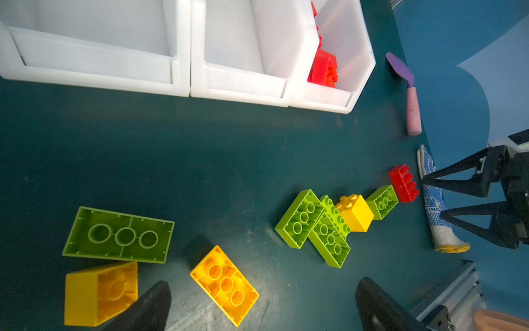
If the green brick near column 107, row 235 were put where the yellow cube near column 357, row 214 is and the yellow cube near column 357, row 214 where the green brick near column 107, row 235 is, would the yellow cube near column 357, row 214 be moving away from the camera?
No.
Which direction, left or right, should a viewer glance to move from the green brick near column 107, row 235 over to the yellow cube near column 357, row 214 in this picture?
Right.
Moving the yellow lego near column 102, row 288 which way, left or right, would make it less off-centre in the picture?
Right.
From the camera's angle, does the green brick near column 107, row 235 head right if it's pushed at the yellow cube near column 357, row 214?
Yes.
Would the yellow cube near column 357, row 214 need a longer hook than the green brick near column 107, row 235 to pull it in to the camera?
Yes.
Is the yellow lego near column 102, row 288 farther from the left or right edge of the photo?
Right.
